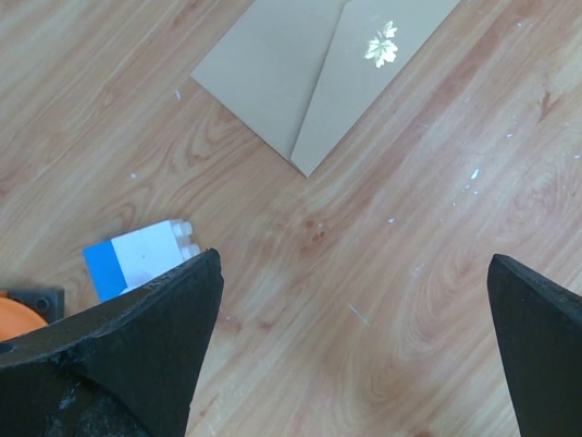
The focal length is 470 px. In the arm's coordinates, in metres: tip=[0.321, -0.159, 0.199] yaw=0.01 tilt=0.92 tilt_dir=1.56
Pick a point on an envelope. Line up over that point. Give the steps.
Envelope: pixel (358, 0)
Spot straight below the gripper: (346, 242)
Error right in the picture ≈ 0.006 m
Error up in the picture ≈ 0.172 m
Picture right, in the arm's axes = (cos(yaw), sin(yaw)) = (cos(0.01), sin(0.01)) = (1.000, 0.010)
Picture up, in the arm's axes = (-sin(yaw), cos(yaw)) = (-0.010, 1.000)
Move = error right × picture right + error up × picture up = 0.006 × (1.000, 0.010) + 0.172 × (-0.010, 1.000) = (0.004, 0.172) m
Target = tip + move = (0.321, -0.159) + (0.004, 0.172) = (0.325, 0.013) m
Distance to move = √(0.004² + 0.172²) = 0.172 m
Lined up before the move (within 0.02 m)? 0.172 ≥ 0.02, so no
